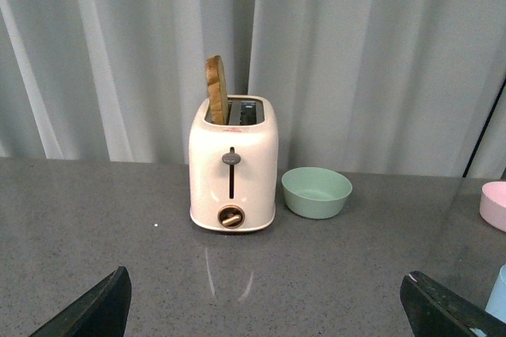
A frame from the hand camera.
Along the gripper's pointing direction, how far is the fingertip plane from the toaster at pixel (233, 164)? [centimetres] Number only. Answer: 33.4
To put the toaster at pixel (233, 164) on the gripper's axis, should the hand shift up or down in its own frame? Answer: down
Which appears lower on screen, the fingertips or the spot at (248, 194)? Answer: the fingertips
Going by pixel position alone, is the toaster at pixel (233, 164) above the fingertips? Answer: yes
